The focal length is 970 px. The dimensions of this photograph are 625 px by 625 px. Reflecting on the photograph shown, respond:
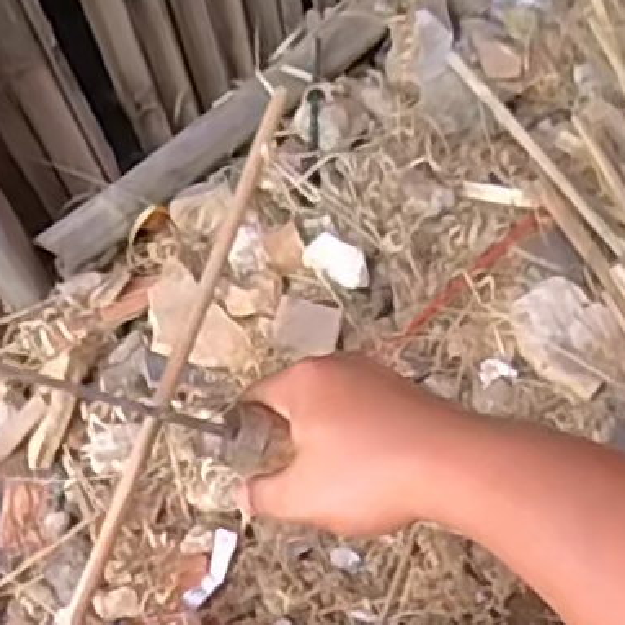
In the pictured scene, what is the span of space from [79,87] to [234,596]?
454 millimetres

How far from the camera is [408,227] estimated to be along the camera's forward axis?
94.5cm

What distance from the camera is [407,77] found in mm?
1047

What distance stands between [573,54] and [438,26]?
0.490 feet

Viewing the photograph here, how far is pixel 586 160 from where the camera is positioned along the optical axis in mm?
984

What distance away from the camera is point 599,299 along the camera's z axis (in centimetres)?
90.2

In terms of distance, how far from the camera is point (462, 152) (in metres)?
1.03

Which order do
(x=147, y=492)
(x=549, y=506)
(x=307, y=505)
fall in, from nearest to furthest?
1. (x=549, y=506)
2. (x=307, y=505)
3. (x=147, y=492)

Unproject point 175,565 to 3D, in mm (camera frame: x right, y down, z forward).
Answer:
(-115, 213, 802)

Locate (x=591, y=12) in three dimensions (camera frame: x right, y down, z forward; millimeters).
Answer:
(292, -308, 1063)

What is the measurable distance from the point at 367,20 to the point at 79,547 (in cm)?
59.0

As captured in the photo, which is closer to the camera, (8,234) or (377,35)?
(8,234)

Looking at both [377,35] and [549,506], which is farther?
[377,35]

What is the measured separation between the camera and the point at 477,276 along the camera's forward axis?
93.6 centimetres

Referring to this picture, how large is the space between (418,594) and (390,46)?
56.3 cm

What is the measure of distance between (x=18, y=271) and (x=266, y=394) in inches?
19.67

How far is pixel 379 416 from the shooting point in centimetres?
41.5

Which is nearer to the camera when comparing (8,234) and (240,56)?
(8,234)

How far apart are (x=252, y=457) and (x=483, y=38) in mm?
764

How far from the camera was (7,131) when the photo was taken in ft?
2.81

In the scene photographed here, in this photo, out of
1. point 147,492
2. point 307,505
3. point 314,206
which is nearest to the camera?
point 307,505

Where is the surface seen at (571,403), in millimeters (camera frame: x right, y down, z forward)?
(236, 83, 875)

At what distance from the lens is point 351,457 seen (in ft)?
1.36
